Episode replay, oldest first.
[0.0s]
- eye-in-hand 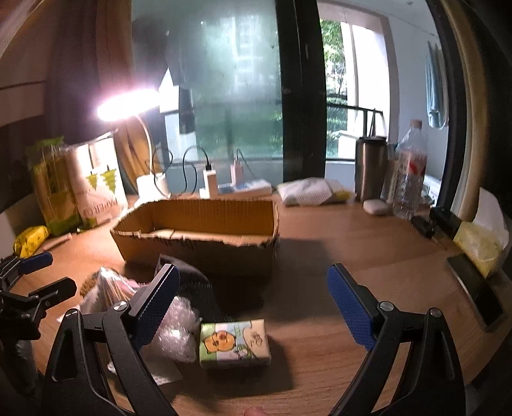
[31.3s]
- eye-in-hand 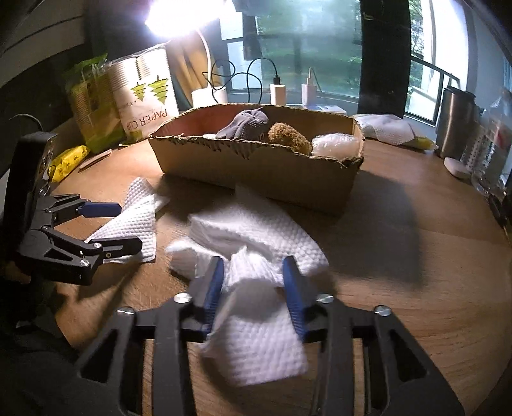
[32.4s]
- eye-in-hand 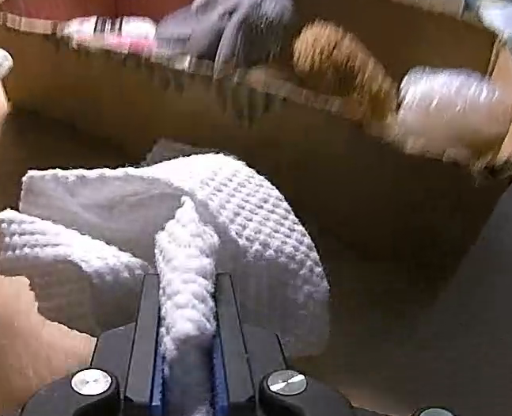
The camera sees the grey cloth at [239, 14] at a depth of 21.4 cm.
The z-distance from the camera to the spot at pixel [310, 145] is 17.6 cm.
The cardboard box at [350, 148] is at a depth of 16.9 cm.
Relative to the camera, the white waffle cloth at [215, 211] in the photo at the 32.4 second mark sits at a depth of 12.3 cm.
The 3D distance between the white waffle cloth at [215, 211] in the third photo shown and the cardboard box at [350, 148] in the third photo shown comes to 6.7 cm.
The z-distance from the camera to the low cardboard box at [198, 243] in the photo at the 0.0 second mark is 22.4 cm.
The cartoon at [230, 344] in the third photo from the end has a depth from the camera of 14.7 cm.
